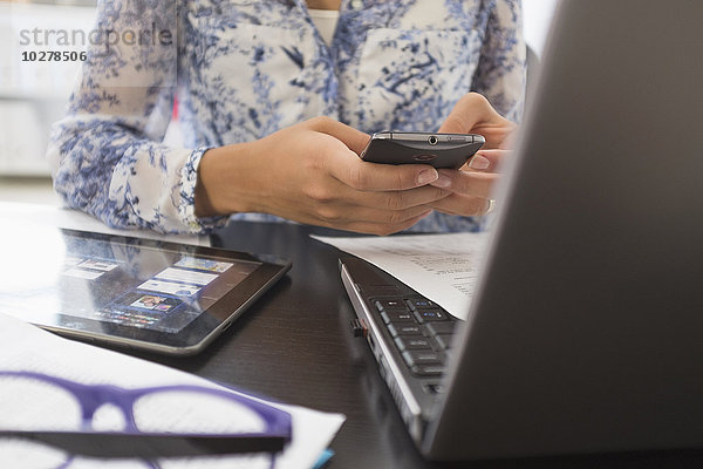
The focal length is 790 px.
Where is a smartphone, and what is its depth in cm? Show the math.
Pixel: (422, 148)
Endpoints: (361, 153), (482, 145)
Size in pixels = √((482 − 361)² + (153 − 145)²) = 121 px
Actual size ≈ 9.5 cm
Distance from the camera = focal length × actual size ÷ size in pixels = 790 × 9.5 ÷ 121 = 62.0 cm
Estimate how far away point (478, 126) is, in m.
0.816
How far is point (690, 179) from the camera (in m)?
0.366
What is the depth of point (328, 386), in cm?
51.0
